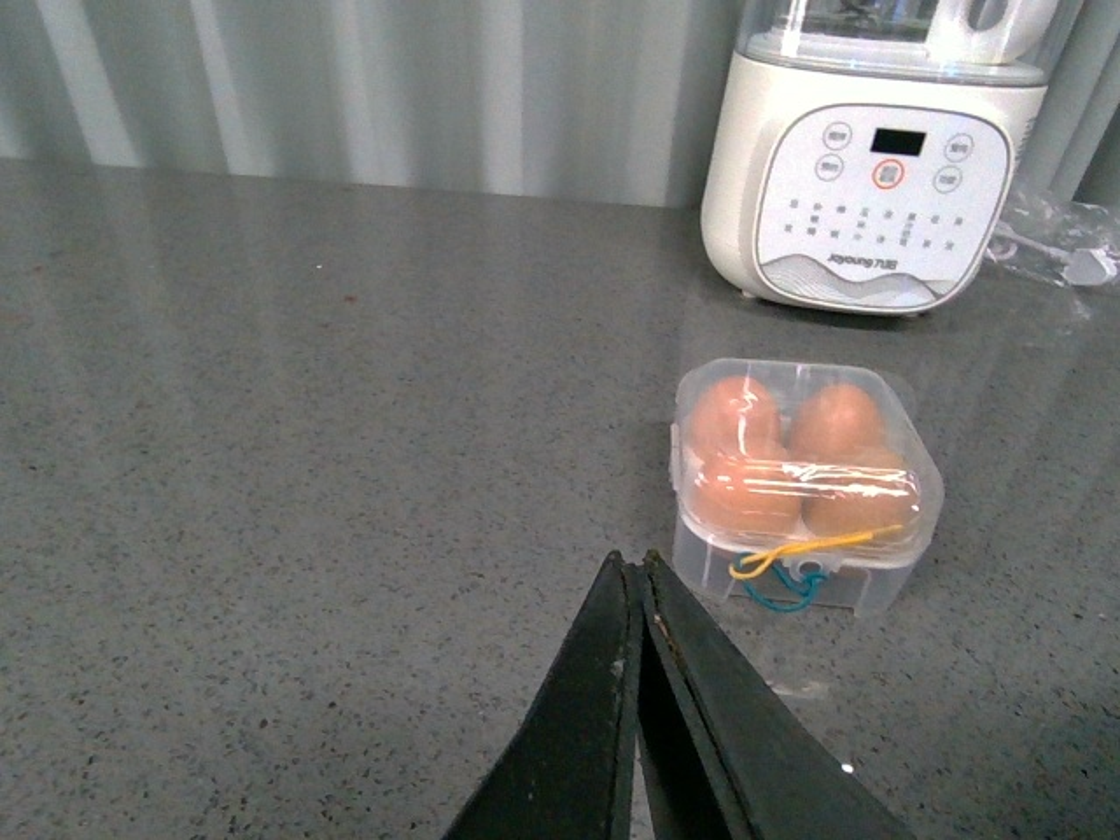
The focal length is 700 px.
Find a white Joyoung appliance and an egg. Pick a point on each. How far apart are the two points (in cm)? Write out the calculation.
White Joyoung appliance: at (877, 121), depth ≈ 43.9 cm
Egg: at (868, 494), depth ≈ 26.3 cm
Offset across the image ≈ 23.6 cm
Depth offset = 43.9 - 26.3 = 17.6 cm
Straight-line distance = √(offset across the image² + depth offset²) = √(23.6² + 17.6²) = 29.4 cm
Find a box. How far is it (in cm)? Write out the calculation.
Position in the image: (807, 480)
Edges: (673, 480), (942, 496)
Apparent span = √((942 - 673)² + (496 - 480)²) = 269 px
Actual span ≈ 10.3 cm
Distance from the camera = focal length × actual span / apparent span = 700 × 10.3 / 269 = 26.8 cm
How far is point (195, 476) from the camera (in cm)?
34.4
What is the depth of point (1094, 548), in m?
0.34
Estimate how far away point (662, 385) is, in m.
0.44
